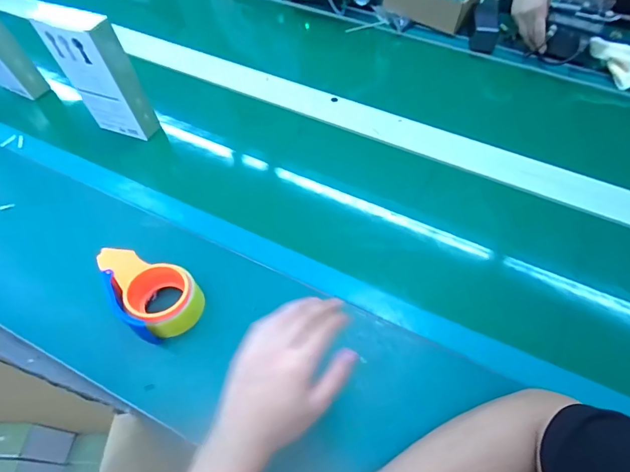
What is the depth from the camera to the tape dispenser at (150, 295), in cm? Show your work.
Edge pixels: (108, 295), (204, 295)
True span across the view: about 13.5 cm
Apparent span = 204 - 108 = 96 px
Focal length: about 380 px
Depth = focal length * true span / apparent span = 380 * 13.5 / 96 = 53.4 cm
